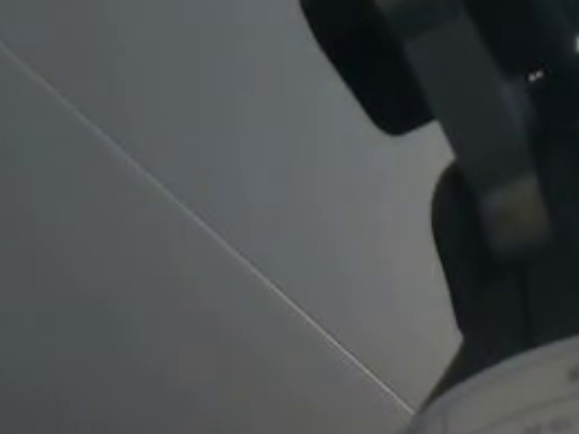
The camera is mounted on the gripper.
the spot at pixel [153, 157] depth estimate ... 1.49 m
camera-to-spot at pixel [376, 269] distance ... 1.62 m
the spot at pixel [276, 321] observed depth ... 1.64 m
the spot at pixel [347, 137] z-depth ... 1.51 m
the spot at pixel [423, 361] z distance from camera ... 1.71 m
